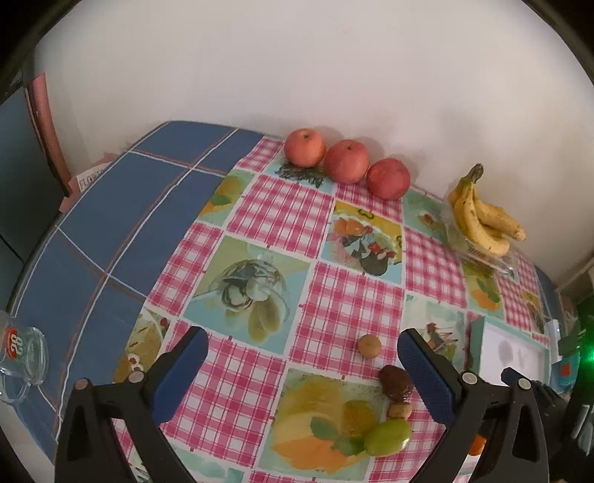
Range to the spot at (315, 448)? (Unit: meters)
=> approximately 0.168 m
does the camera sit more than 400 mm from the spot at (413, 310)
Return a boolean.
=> false
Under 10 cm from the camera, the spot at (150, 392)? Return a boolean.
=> true
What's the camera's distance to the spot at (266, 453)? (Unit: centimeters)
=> approximately 15.8 cm
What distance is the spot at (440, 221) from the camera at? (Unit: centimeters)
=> approximately 37.6 cm
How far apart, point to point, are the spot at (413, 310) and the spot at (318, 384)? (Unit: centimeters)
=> approximately 15.4 cm
